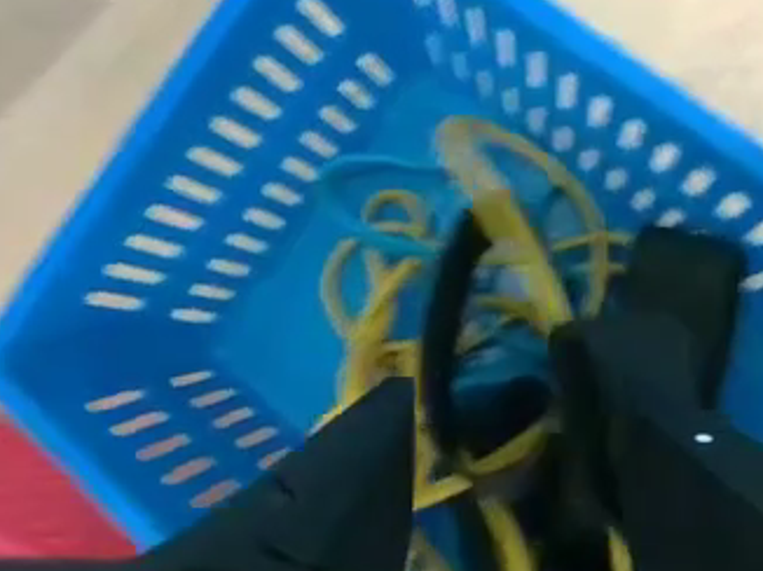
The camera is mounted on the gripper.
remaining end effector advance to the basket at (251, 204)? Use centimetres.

6.6 cm or so.

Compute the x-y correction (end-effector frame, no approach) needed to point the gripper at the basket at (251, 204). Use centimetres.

5.2 cm to the left and 1.4 cm up, roughly.

